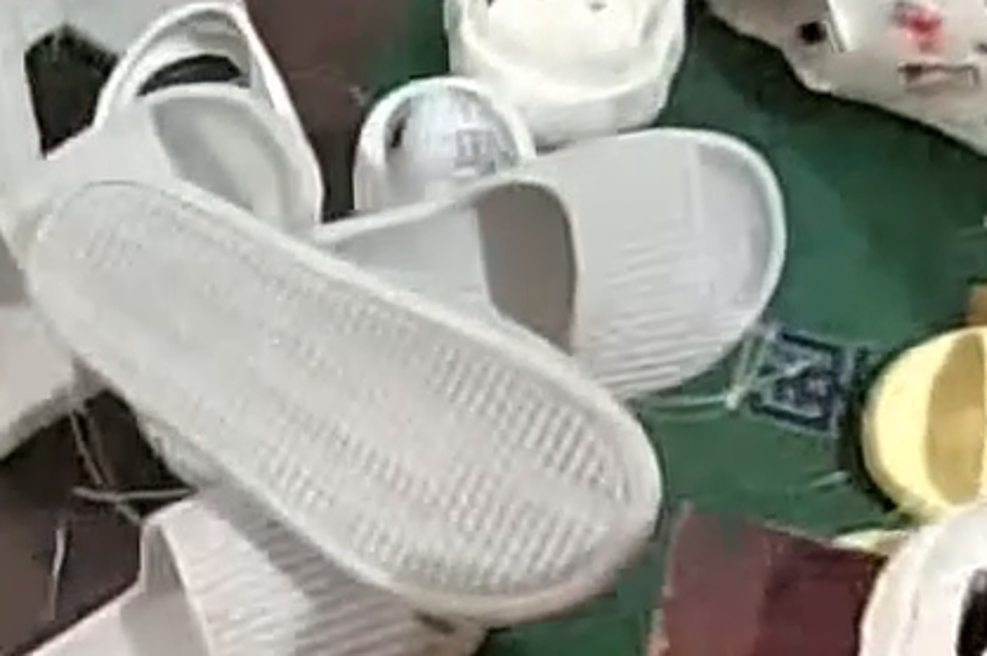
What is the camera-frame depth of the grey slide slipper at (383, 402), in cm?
63.6
